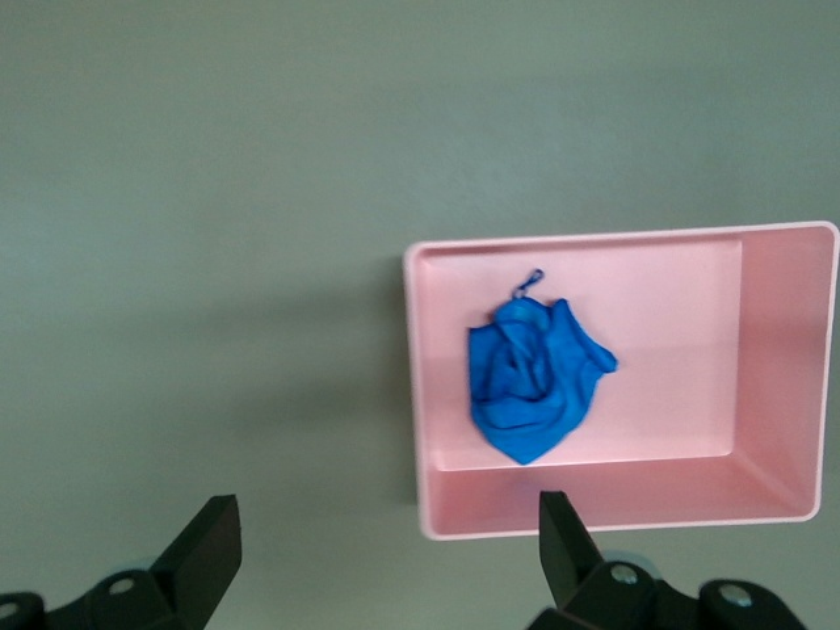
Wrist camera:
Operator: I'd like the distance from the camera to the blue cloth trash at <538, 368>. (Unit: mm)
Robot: It's about 456 mm away.
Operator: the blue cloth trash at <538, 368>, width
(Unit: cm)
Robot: 13.1 cm, roughly.
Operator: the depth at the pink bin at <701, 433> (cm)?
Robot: That's 49.7 cm.
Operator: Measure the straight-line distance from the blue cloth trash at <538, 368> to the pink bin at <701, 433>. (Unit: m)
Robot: Roughly 0.189 m.
